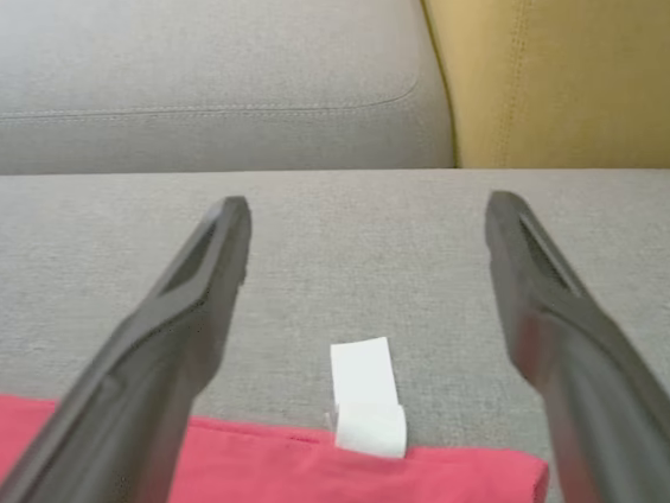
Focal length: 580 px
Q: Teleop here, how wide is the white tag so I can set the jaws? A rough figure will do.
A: Somewhere near 26 mm.
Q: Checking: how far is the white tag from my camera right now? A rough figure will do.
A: It's roughly 226 mm from the lens.
